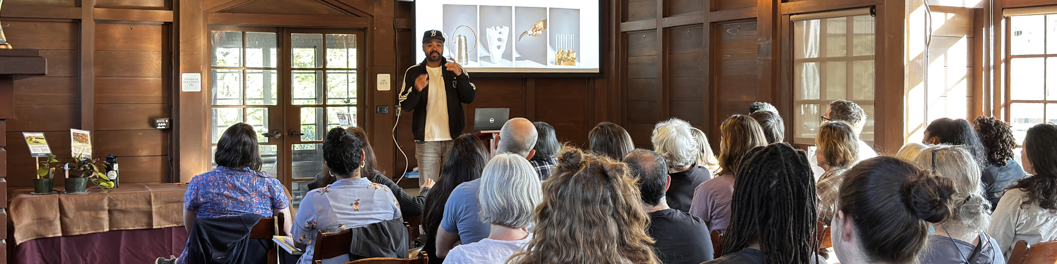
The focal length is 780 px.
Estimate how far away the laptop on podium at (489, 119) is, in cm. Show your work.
Edges: (474, 119), (509, 119)
True size ≈ 29.0 cm
Apparent size = 509 - 474 = 35 px
Depth = focal length × true size / apparent size = 780 × 29.0 / 35 = 646.3 cm
